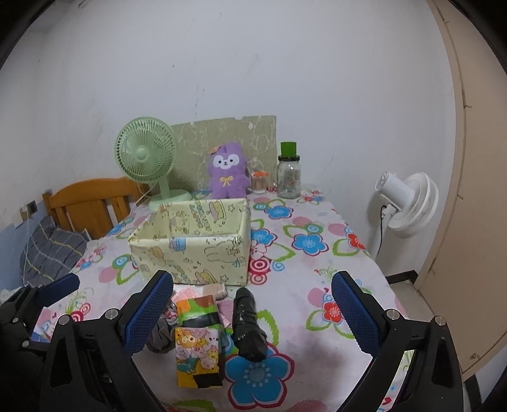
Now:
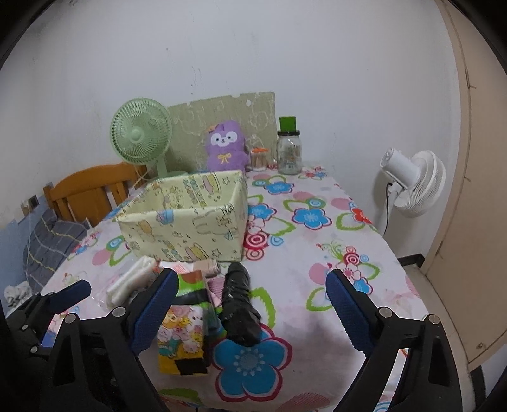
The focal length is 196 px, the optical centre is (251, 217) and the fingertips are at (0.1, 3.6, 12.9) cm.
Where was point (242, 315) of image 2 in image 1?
[253, 336]
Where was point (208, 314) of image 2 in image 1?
[221, 334]
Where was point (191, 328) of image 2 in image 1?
[208, 348]
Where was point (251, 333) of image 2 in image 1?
[260, 351]
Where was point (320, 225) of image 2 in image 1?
[317, 251]
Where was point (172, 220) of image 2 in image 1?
[184, 248]
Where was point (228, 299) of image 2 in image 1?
[240, 322]
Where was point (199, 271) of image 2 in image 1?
[211, 296]
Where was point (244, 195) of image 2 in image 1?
[249, 223]
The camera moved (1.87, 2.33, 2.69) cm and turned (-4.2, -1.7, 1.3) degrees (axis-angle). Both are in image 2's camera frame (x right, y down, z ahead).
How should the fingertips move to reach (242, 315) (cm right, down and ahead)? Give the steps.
Same point in image 1: (253, 336)
Lens distortion: too large to triangulate
Depth by eye ≈ 16.3 cm
Right of the camera ≈ -0.9 cm
Down from the camera ≈ 9.0 cm
From the fingertips = (right, down, depth) − fingertips = (-0.9, 9.0, 16.3) − (0.1, 3.6, 12.9) = (-1.0, 5.4, 3.4) cm
Between the fingers? no
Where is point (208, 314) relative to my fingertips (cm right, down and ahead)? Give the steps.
Same point in image 1: (221, 334)
Lens distortion: significant, but it mostly cancels in the depth
Without the rotation = (221, 334) rotated by (4.2, 1.7, -1.3) degrees = (230, 315)
Shift in x = 230 − 208 = 22 px
Pixels from centre = 230 − 251 = -21 px
Depth = (focal length × move right − pixels from centre × move ahead) ÷ shift = (196 × 1.87 − (-21) × 2.69) ÷ 22 = (366.52 − (-56.49)) ÷ 22 = 423.01 ÷ 22 = 19.2 cm
Right of the camera ≈ -4.8 cm
Down from the camera ≈ 10.6 cm
From the fingertips = (right, down, depth) − fingertips = (-4.8, 10.6, 19.2) − (0.1, 3.6, 12.9) = (-4.9, 7.0, 6.3) cm
Between the fingers? no
